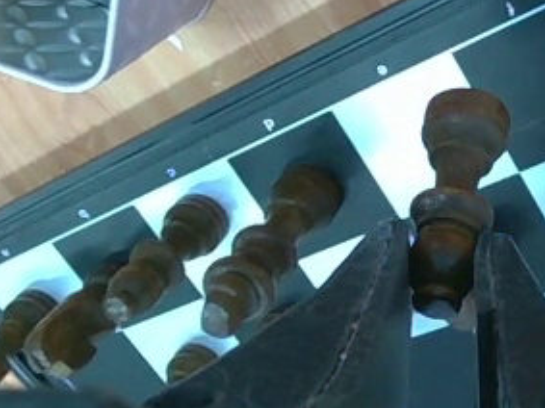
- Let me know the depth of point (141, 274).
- I'd estimate 21.6 cm.
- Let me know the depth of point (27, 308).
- I'd estimate 28.2 cm.
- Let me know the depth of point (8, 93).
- I'd estimate 27.6 cm.
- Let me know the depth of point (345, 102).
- I'd estimate 20.8 cm.
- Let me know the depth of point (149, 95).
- I'd estimate 25.6 cm.
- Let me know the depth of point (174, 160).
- I'd estimate 23.8 cm.
